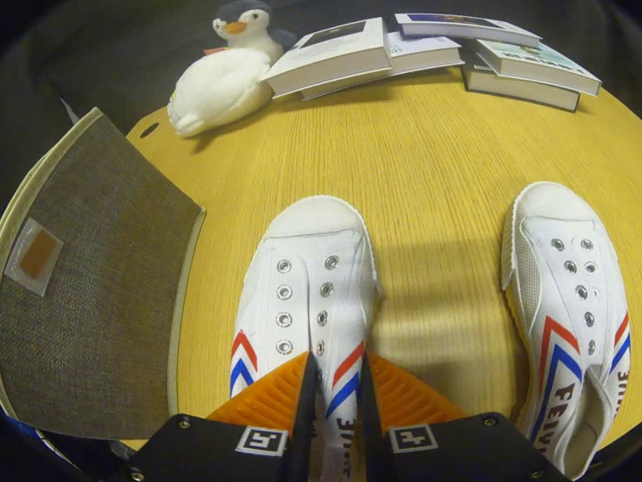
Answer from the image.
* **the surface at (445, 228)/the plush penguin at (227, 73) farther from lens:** plush penguin at (227, 73)
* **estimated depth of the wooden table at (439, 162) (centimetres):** 23
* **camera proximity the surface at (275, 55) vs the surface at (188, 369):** surface at (188, 369)
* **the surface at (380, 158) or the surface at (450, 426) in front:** surface at (450, 426)
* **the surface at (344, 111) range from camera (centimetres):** 31
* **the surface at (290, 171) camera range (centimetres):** 29
